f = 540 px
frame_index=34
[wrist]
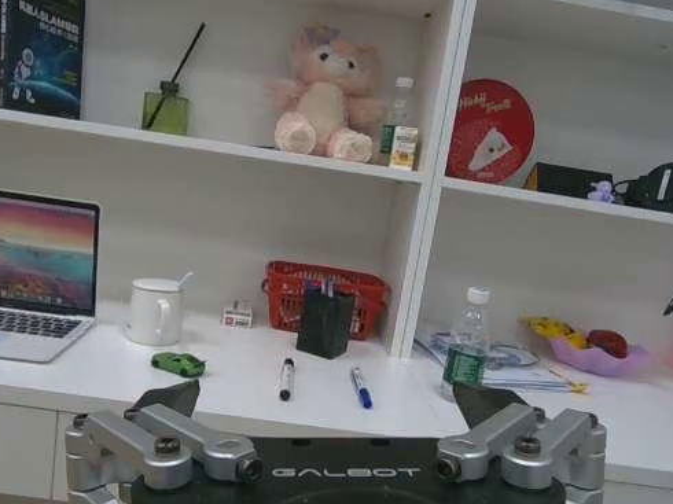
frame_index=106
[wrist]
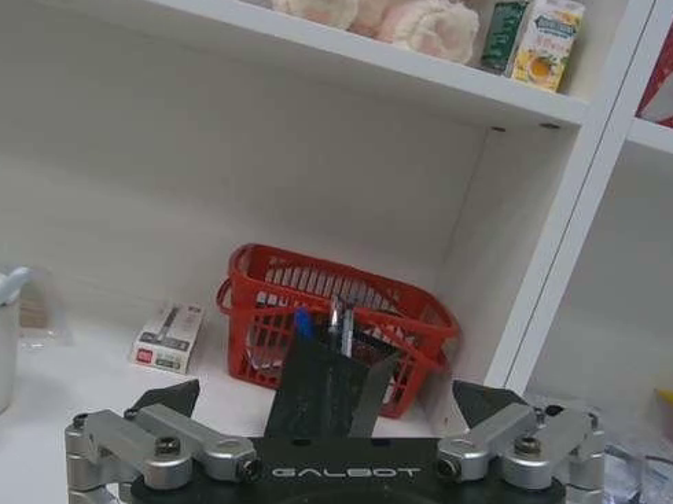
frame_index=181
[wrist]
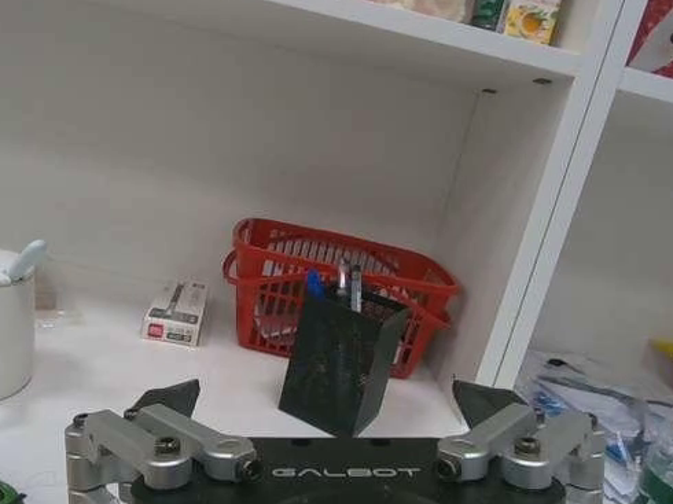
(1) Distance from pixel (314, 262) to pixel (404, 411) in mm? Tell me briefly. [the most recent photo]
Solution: They're about 163 mm apart.
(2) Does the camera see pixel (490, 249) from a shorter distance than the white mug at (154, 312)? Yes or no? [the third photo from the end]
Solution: No.
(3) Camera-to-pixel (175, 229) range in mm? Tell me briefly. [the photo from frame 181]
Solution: 664 mm, roughly.
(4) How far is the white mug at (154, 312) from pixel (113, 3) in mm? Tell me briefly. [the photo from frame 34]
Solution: Just about 482 mm.
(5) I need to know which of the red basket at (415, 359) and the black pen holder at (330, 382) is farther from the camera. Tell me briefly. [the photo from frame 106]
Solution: The more distant is the red basket.
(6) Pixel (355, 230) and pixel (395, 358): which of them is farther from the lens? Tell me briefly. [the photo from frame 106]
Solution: Pixel (355, 230) lies farther out.
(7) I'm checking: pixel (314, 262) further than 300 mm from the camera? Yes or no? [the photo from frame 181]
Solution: Yes.
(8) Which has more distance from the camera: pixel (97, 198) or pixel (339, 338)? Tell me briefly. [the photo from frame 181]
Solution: The farther one is pixel (97, 198).
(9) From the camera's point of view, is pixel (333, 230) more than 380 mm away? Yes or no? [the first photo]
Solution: Yes.
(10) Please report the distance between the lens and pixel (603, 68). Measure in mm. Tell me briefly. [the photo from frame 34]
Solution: Maybe 846 mm.
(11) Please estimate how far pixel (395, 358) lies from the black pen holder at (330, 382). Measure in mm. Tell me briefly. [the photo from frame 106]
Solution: ~63 mm
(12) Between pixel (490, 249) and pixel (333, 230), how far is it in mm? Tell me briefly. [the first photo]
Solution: Just about 255 mm.
